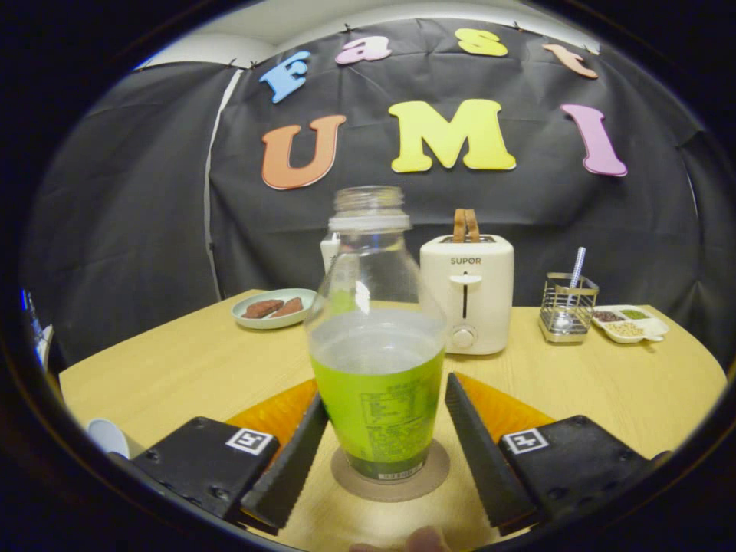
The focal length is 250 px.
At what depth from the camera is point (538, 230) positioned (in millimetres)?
484

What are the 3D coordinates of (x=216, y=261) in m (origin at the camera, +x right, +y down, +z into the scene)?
(-0.634, -0.070, 0.886)

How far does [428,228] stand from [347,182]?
267 mm

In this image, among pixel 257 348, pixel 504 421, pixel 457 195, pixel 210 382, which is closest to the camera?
pixel 504 421

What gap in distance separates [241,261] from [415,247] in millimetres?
632

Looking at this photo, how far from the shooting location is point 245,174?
74.6 cm

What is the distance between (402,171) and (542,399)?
627 mm

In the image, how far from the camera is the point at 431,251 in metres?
0.286

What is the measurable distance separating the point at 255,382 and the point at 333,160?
25.78 inches

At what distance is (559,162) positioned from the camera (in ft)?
1.358

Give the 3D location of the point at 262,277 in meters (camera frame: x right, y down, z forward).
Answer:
(-0.373, 0.003, 0.816)

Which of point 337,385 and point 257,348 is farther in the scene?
point 257,348

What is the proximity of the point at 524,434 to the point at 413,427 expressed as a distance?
2.29 inches

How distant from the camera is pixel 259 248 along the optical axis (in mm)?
778

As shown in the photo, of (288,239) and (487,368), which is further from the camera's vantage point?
(288,239)

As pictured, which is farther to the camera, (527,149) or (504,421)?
(527,149)

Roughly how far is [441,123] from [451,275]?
0.532 meters

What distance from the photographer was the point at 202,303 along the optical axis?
33.60 inches

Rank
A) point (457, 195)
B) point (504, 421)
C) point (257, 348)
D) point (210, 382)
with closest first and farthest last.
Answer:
point (504, 421), point (210, 382), point (257, 348), point (457, 195)

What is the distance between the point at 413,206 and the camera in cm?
59.3

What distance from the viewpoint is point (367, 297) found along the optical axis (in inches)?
3.92

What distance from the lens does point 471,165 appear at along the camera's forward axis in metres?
0.518

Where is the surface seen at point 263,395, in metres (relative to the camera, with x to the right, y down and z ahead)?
(-0.137, 0.171, 0.256)
